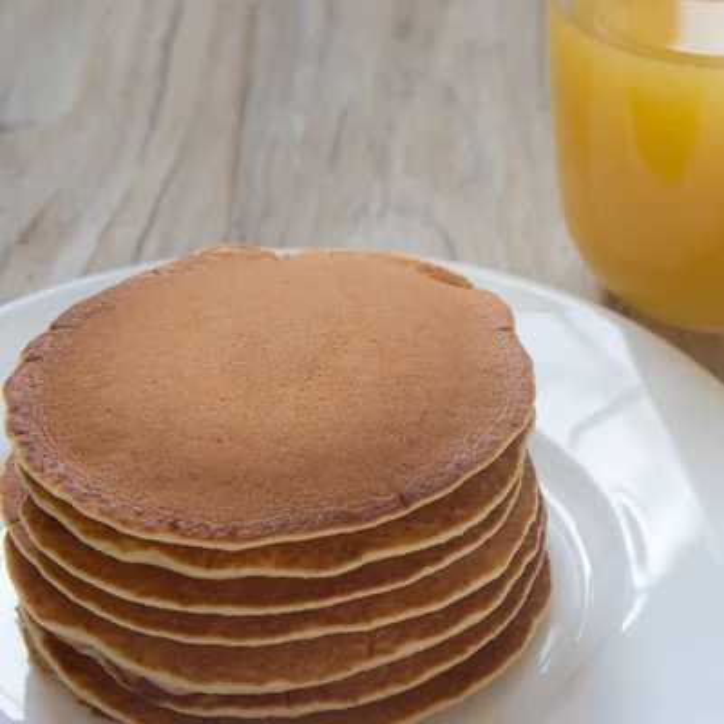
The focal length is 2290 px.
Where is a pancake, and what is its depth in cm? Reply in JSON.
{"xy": [254, 657], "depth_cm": 49.2}
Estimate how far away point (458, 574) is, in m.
0.504
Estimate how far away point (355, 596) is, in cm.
48.5
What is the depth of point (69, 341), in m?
0.527
